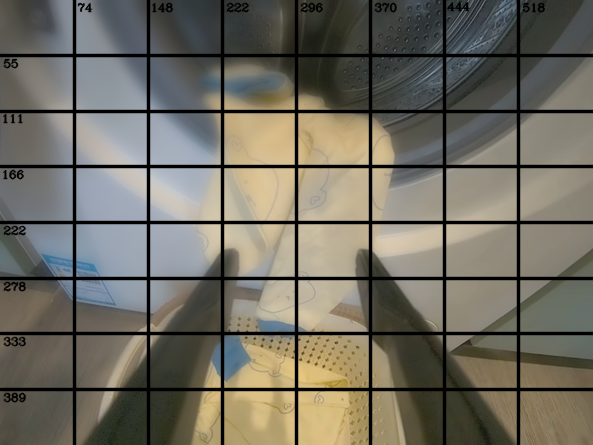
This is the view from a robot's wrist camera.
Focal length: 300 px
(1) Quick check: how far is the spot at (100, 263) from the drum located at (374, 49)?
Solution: 53.6 centimeters
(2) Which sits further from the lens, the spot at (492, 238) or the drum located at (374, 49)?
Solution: The drum located at (374, 49)
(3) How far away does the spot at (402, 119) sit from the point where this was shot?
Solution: 29.0 centimeters
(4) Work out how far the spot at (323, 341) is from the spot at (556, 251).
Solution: 28.6 centimeters
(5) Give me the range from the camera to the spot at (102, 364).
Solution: 43.3 centimeters
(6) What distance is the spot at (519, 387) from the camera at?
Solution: 51.0 centimeters
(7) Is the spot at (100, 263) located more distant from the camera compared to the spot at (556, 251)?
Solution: Yep
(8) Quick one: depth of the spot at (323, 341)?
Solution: 41.4 centimeters
